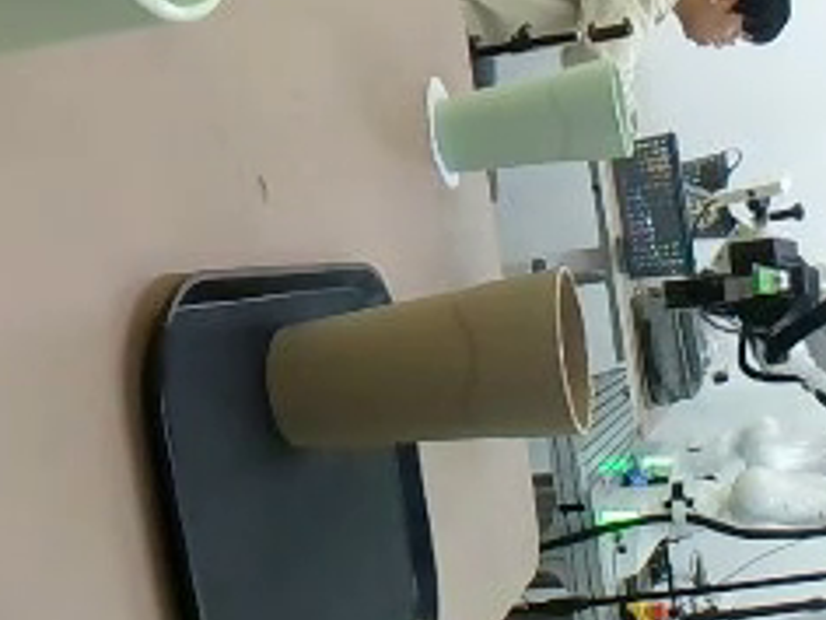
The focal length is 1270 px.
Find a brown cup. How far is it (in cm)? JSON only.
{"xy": [484, 359], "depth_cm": 60.3}
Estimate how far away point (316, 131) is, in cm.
78.6
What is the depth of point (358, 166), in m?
0.864
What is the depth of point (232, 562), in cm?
57.7
